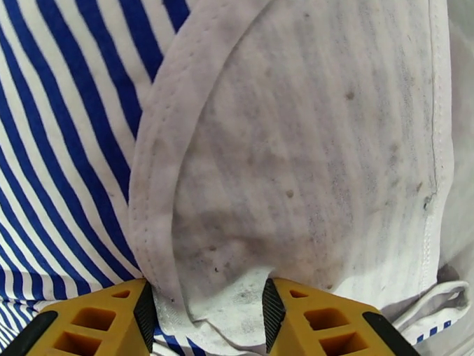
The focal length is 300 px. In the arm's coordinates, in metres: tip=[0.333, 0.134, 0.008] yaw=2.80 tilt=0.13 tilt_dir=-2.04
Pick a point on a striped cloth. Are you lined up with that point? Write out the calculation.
Striped cloth: at (50, 28)
Spot straight below the gripper: (216, 291)
Offset right in the image ≈ -0.042 m
Offset up in the image ≈ 0.083 m
Image right, in the arm's axes = (cos(yaw), sin(yaw)) = (cos(2.80), sin(2.80)) = (-0.942, 0.335)
Image up, in the arm's axes = (-sin(yaw), cos(yaw)) = (-0.335, -0.942)
Move = offset right * image right + offset up * image up = -0.042 * (-0.942, 0.335) + 0.083 * (-0.335, -0.942) = (0.012, -0.092) m
Goal = tip + move = (0.333, 0.134) + (0.012, -0.092) = (0.345, 0.042) m
Distance to move = sqrt(0.012^2 + (-0.092)^2) = 0.093 m
Lined up (within 0.02 m)? 0.093 >= 0.02, so no
